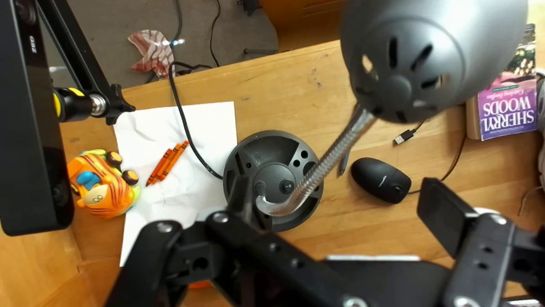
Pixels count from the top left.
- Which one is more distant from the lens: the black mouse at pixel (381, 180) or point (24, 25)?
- The black mouse at pixel (381, 180), I'd say.
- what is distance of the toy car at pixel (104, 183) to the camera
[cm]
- Depth: 51.0cm.
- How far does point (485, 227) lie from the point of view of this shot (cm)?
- The camera is 10.9cm from point (485, 227).
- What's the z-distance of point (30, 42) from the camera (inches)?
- Approximately 7.7in.
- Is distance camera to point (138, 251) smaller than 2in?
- no
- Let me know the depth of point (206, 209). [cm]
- It's 56.0cm away.
